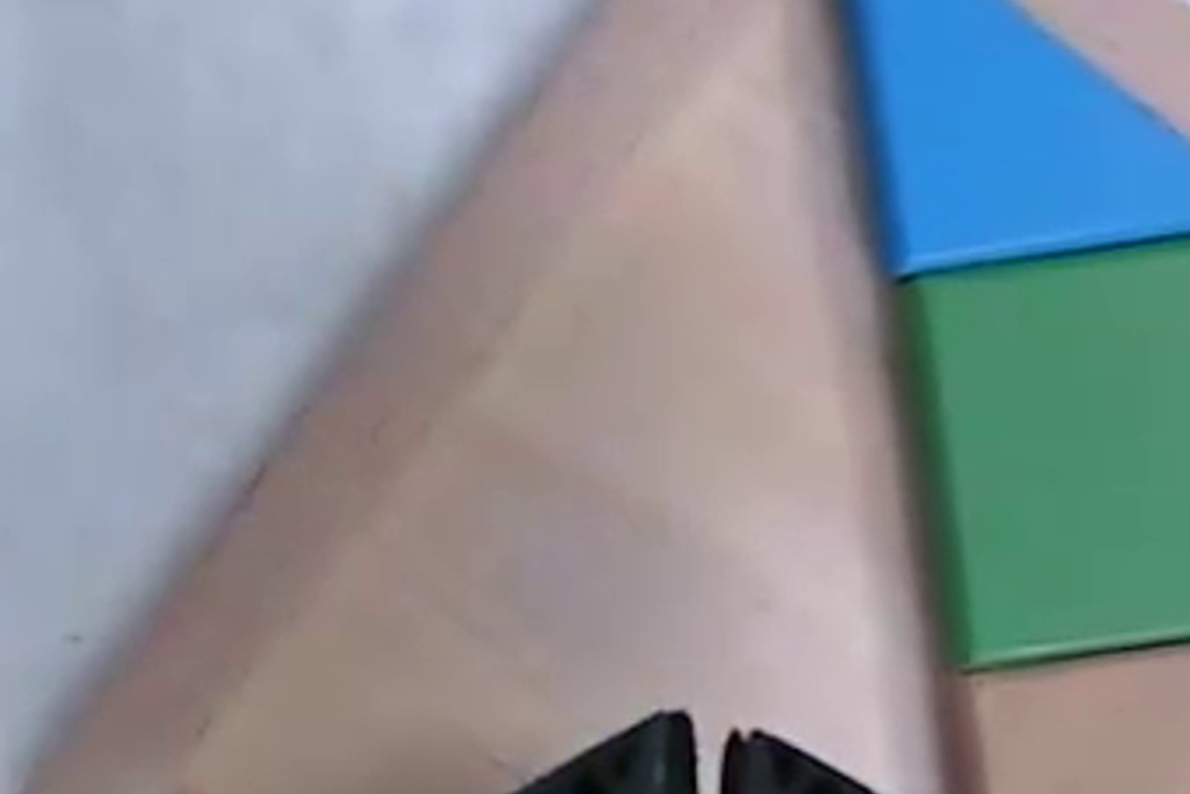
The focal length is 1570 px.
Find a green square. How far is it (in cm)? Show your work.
Pixel: (1132, 480)
Endpoints: (1100, 254), (1153, 643)
Size in pixels = √((1153 − 1100)² + (643 − 254)²) = 393 px
Actual size ≈ 3.5 cm
Depth = focal length × actual size ÷ size in pixels = 1570 × 3.5 ÷ 393 = 14.0 cm
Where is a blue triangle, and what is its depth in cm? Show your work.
Pixel: (1013, 152)
Endpoints: (890, 269), (1063, 44)
Size in pixels = √((1063 − 890)² + (269 − 44)²) = 284 px
Actual size ≈ 2.5 cm
Depth = focal length × actual size ÷ size in pixels = 1570 × 2.5 ÷ 284 = 13.8 cm
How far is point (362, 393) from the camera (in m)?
0.142
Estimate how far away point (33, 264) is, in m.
0.144
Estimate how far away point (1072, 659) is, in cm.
14.0
